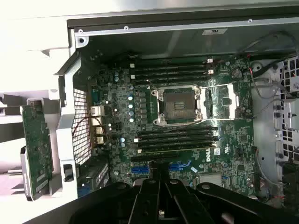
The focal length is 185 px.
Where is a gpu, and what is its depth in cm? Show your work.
Location: (36, 144)
Edges: (33, 101), (43, 193)
Span in the image = sqrt((43 - 33)**2 + (193 - 101)**2) = 93 px
True span ~ 16.7 cm
Depth = focal length * true span / span in the image = 185 * 16.7 / 93 = 33.2 cm
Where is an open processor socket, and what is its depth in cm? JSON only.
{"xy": [177, 105], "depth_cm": 35.1}
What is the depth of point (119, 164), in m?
0.35
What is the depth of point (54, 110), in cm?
35.8
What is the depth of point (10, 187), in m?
0.36
